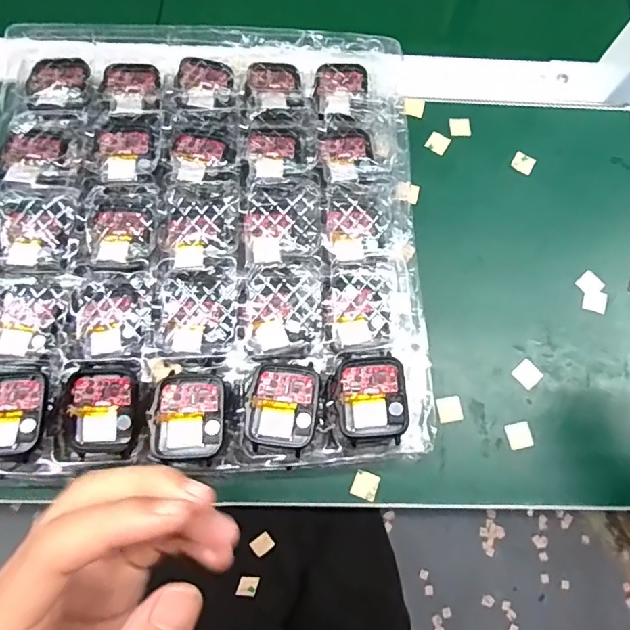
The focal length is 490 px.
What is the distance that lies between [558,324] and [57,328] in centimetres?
32.3

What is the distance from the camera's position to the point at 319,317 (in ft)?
0.949

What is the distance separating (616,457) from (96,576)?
0.307m

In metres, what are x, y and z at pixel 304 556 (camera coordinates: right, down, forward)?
(-0.008, 0.200, 0.426)

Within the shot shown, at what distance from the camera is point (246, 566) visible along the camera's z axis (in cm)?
40.1

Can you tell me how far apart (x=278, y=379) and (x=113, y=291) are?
0.112 metres

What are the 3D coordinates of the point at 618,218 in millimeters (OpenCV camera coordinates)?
(227, -73, 351)

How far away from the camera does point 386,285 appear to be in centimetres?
29.5

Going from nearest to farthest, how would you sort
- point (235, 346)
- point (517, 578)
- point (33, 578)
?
point (33, 578) → point (235, 346) → point (517, 578)

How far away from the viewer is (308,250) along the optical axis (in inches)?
11.72

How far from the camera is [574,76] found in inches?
14.72

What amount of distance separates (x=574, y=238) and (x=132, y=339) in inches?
12.24

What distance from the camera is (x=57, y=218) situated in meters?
0.298

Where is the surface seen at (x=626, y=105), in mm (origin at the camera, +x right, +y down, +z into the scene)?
(253, -170, 372)

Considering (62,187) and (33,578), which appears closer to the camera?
(33,578)

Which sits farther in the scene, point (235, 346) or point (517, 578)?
point (517, 578)

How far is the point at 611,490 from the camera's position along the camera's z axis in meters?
0.316

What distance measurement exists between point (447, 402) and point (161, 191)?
9.01 inches

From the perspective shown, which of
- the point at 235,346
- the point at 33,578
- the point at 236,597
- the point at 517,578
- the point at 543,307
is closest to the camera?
the point at 33,578

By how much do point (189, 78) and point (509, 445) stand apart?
0.327m

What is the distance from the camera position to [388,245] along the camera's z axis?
0.298 metres

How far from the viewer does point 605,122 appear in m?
0.368
